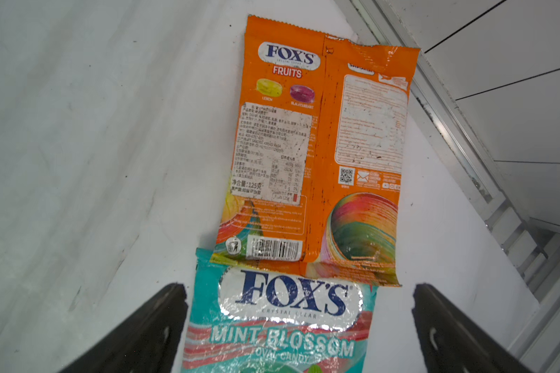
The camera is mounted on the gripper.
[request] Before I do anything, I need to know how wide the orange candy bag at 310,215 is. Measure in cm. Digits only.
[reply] 12
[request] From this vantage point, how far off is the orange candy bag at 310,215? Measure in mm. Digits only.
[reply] 165
